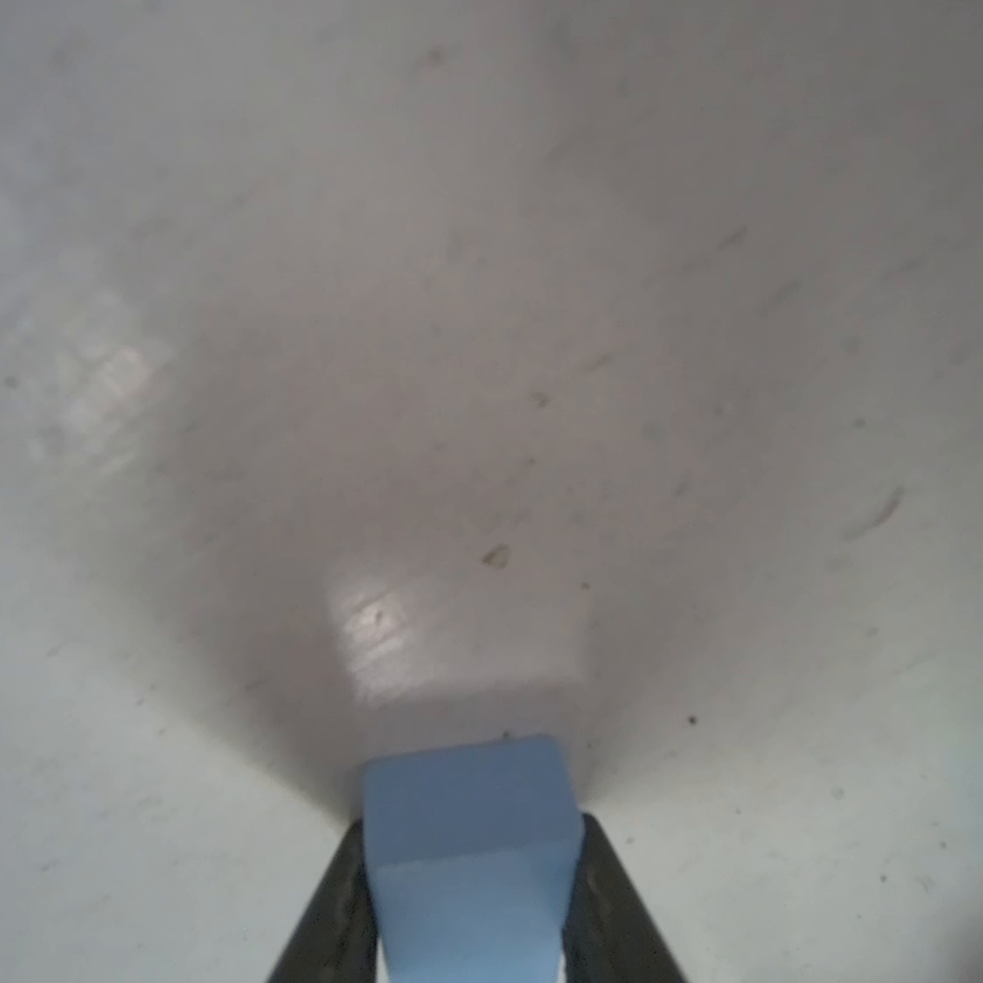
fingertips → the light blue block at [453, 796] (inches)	0.8
